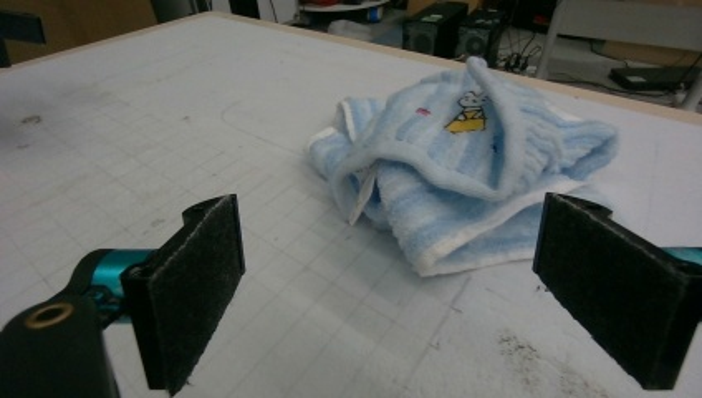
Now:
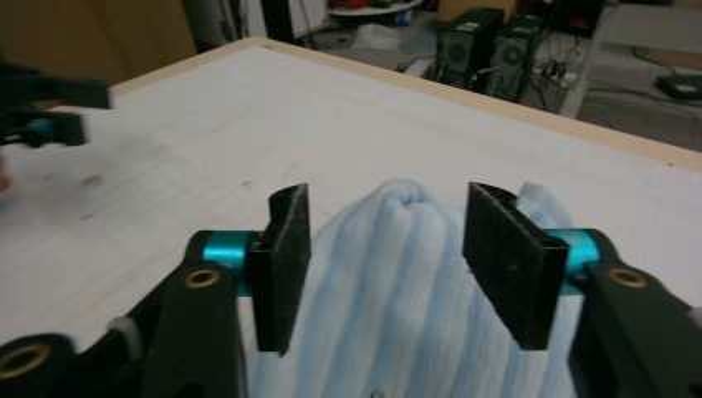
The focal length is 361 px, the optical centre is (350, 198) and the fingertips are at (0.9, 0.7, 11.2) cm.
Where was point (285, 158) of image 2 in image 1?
[227, 99]
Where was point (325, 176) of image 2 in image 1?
[264, 111]
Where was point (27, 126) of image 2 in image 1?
out of view
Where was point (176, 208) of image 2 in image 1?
[114, 138]
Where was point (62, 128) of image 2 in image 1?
out of view
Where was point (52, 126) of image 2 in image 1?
out of view
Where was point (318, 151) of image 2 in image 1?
[260, 93]
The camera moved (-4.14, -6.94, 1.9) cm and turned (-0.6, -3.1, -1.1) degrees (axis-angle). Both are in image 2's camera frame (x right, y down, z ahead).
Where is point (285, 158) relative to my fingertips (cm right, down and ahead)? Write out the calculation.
Same point in image 1: (227, 99)
Lens distortion: small
Corrected for the turn = (227, 99) rotated by (0.6, 3.1, 1.1) degrees = (250, 94)
Disparity in y = 94 - 158 = -64 px
Pixels from centre = 94 - 198 = -104 px
Depth = (focal length · move down - pixels from centre · move ahead) / disparity = (361 · (-6.94) - (-104) · 1.9) / (-64) = (-2505.34 - (-197.6)) / (-64) = -2307.74 / (-64) = 36.1 cm
Right of the camera = (x - centre x) · depth / focal length = (285 - 350) · 36.1 / 361 = -6.5 cm
Down from the camera = (y - centre y) · depth / focal length = (158 - 198) · 36.1 / 361 = -4.0 cm
From the fingertips = (right, down, depth) - fingertips = (-6.5, -4.0, 36.1) - (0.9, 0.7, 11.2) = (-7.4, -4.7, 24.9) cm
Between the fingers? no
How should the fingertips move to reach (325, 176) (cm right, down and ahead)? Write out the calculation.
Same point in image 1: (264, 111)
Lens distortion: small
Corrected for the turn = (264, 111) rotated by (0.6, 3.1, 1.1) degrees = (286, 107)
Disparity in y = 107 - 176 = -69 px
Pixels from centre = 107 - 198 = -91 px
Depth = (focal length · move down - pixels from centre · move ahead) / disparity = (361 · (-6.94) - (-91) · 1.9) / (-69) = (-2505.34 - (-172.9)) / (-69) = -2332.44 / (-69) = 33.8 cm
Right of the camera = (x - centre x) · depth / focal length = (325 - 350) · 33.8 / 361 = -2.3 cm
Down from the camera = (y - centre y) · depth / focal length = (176 - 198) · 33.8 / 361 = -2.1 cm
From the fingertips = (right, down, depth) - fingertips = (-2.3, -2.1, 33.8) - (0.9, 0.7, 11.2) = (-3.2, -2.8, 22.6) cm
Between the fingers? no
